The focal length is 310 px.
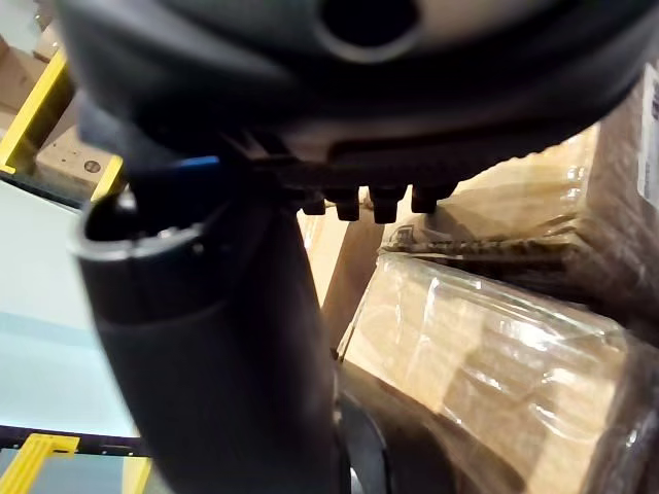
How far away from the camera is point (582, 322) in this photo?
0.337 ft

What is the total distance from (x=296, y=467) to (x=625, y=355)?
0.329ft

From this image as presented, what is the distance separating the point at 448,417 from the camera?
0.413 feet

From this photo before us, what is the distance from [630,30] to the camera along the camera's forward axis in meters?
0.040

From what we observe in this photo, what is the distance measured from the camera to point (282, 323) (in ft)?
0.210

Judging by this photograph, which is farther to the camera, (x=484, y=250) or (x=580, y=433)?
(x=484, y=250)

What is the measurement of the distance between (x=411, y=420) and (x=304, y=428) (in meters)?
0.065

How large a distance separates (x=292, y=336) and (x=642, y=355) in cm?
10.5

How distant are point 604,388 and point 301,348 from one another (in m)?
0.095

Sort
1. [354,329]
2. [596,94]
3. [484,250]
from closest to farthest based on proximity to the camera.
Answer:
[596,94]
[484,250]
[354,329]

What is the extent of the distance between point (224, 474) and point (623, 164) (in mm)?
160

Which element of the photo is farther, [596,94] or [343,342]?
[343,342]

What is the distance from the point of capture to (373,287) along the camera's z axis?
18.3cm

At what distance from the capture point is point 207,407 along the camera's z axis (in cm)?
5.7

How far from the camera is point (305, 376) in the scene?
0.071 metres

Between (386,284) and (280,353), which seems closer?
(280,353)

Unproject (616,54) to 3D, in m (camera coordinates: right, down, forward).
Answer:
(0.040, -0.029, 0.043)

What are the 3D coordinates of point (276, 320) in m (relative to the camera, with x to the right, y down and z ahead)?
(-0.012, 0.013, 0.062)

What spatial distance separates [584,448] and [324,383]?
8.3 centimetres

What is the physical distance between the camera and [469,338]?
12.9cm

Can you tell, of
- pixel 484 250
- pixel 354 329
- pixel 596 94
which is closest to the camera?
pixel 596 94

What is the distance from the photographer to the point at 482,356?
123 mm

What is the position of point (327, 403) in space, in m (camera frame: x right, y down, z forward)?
(-0.002, 0.038, 0.081)
